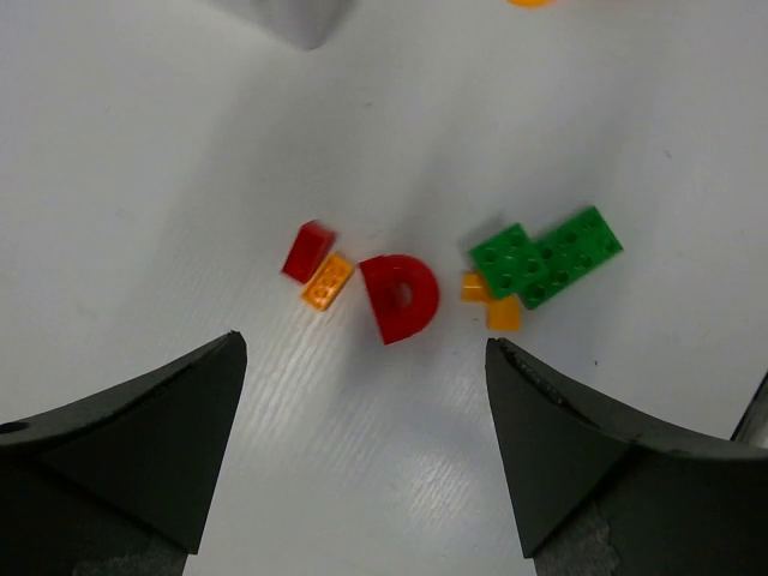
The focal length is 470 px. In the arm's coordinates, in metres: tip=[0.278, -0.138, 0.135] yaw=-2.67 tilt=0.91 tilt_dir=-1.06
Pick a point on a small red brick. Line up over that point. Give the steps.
Small red brick: pixel (309, 251)
Going straight down, the gripper lands at: (383, 328)
Gap right in the picture ≈ -0.044 m
Gap up in the picture ≈ 0.043 m
Picture right, in the arm's axes = (cos(yaw), sin(yaw)) = (cos(-2.67), sin(-2.67)) = (-0.891, -0.454)
Picture up, in the arm's axes = (-sin(yaw), cos(yaw)) = (0.454, -0.891)
Move = gap right · picture right + gap up · picture up = -0.044 · (-0.891, -0.454) + 0.043 · (0.454, -0.891) = (0.059, -0.018) m
Target = tip + move = (0.278, -0.138) + (0.059, -0.018) = (0.337, -0.156) m
Length of the move = √(0.059² + (-0.018)²) = 0.062 m
Lined up to begin with (within 0.02 m)? 0.062 ≥ 0.02, so no
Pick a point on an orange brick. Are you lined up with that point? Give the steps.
Orange brick: pixel (327, 282)
Going straight down, the gripper lands at: (383, 328)
Gap right in the picture ≈ -0.034 m
Gap up in the picture ≈ 0.025 m
Picture right, in the arm's axes = (cos(yaw), sin(yaw)) = (cos(-2.67), sin(-2.67)) = (-0.891, -0.454)
Picture up, in the arm's axes = (-sin(yaw), cos(yaw)) = (0.454, -0.891)
Move = gap right · picture right + gap up · picture up = -0.034 · (-0.891, -0.454) + 0.025 · (0.454, -0.891) = (0.042, -0.007) m
Target = tip + move = (0.278, -0.138) + (0.042, -0.007) = (0.320, -0.145) m
Length of the move = √(0.042² + (-0.007)²) = 0.043 m
Lined up (within 0.02 m)? 0.043 ≥ 0.02, so no
